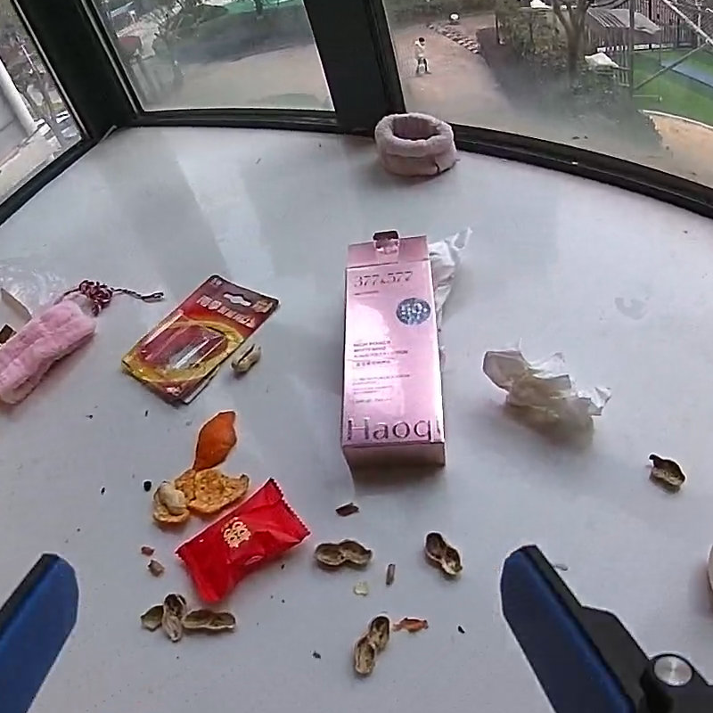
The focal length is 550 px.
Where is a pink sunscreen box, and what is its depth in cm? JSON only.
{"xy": [389, 348], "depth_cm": 32.1}
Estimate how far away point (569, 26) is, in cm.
33.1
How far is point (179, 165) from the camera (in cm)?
63.9
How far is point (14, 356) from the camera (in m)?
0.44
